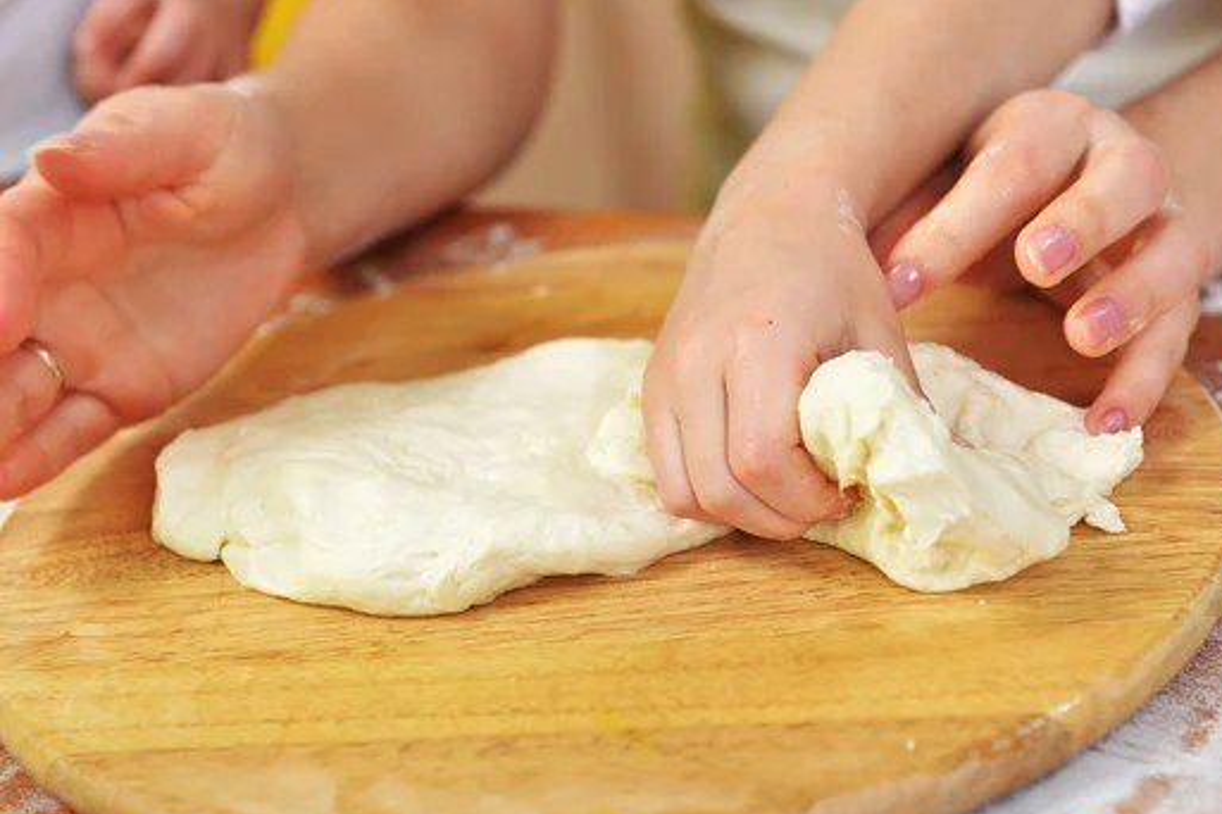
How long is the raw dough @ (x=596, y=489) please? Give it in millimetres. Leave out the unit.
280
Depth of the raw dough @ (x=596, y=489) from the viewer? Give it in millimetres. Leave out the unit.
650
